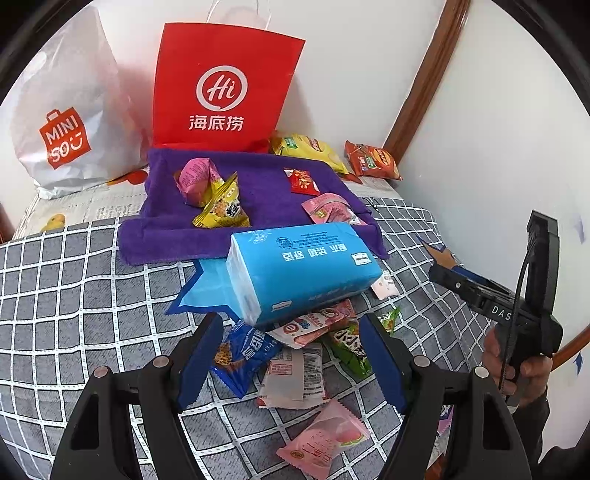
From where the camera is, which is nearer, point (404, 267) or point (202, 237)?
point (202, 237)

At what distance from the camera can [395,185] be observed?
70.9cm

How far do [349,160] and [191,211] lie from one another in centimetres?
46.5

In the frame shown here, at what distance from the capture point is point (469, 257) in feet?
1.647

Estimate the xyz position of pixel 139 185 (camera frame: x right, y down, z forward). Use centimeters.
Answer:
(-25.4, -12.0, 30.4)

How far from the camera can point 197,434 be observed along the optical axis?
0.132 meters

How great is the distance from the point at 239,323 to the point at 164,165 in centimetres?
27.9

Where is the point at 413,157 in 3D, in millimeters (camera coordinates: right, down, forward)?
(402, -325, 618)

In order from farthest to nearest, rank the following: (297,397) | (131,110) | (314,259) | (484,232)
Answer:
1. (484,232)
2. (131,110)
3. (314,259)
4. (297,397)

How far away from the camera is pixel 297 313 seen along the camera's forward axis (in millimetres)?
221

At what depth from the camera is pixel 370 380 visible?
205 mm

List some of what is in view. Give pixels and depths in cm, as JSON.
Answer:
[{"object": "paper bag", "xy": [225, 85], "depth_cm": 27.7}, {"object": "towel", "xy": [258, 207], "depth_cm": 33.9}, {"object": "tissue pack", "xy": [302, 270], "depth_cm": 21.2}]

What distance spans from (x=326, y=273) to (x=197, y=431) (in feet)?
0.621

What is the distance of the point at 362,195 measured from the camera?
18.56 inches

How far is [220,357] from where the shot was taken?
0.598 feet

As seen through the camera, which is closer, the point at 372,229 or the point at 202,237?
the point at 202,237

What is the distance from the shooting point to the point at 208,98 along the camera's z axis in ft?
0.937

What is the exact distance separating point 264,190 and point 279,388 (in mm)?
303
